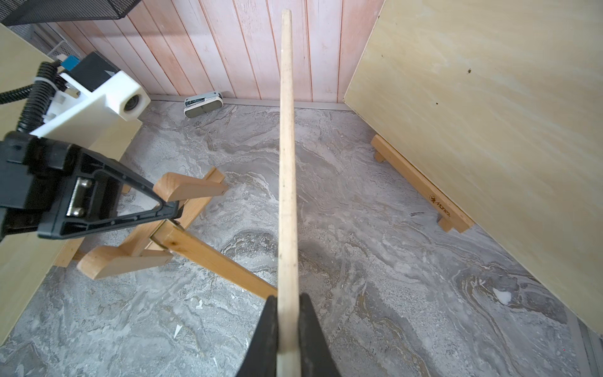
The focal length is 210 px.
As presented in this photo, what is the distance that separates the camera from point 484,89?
251mm

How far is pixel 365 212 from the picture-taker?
0.387m

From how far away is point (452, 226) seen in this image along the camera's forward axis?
13.26 inches

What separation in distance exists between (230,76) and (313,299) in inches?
20.54

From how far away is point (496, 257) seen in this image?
1.058 ft

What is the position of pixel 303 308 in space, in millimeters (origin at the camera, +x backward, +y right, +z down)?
(-81, 6, 44)

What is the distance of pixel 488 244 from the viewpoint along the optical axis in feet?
1.086

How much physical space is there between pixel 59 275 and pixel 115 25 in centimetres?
54.2

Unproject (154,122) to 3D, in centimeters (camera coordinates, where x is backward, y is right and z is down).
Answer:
(-60.3, -38.4, -17.0)

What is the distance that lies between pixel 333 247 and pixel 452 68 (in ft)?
0.958

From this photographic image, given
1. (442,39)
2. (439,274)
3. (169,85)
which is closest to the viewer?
(442,39)

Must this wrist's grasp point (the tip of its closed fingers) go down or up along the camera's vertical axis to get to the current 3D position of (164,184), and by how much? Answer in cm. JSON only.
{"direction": "up", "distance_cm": 5.2}

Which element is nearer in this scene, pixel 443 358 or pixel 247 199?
pixel 443 358

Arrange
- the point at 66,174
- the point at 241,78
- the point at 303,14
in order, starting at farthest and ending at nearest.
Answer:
the point at 241,78 > the point at 303,14 > the point at 66,174

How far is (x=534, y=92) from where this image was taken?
22.0 cm

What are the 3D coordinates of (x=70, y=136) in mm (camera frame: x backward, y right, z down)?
(-161, -167, -35)

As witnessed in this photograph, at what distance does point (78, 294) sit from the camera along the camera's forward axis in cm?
41.3

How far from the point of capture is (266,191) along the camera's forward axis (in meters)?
0.442

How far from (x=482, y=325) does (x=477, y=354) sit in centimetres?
3.6

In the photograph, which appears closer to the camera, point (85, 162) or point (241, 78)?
point (85, 162)

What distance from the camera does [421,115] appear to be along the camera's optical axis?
31.5 centimetres

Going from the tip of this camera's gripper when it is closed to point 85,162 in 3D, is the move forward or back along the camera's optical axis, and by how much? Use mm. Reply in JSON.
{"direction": "forward", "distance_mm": 64}

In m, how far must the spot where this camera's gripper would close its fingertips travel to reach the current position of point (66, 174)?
0.182

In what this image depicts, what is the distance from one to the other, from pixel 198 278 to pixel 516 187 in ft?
1.591

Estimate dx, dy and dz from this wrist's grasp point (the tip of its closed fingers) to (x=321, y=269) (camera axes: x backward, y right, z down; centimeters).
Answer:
(-26.3, 5.3, 8.1)

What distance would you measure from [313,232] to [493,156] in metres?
0.269

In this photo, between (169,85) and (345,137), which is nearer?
(345,137)
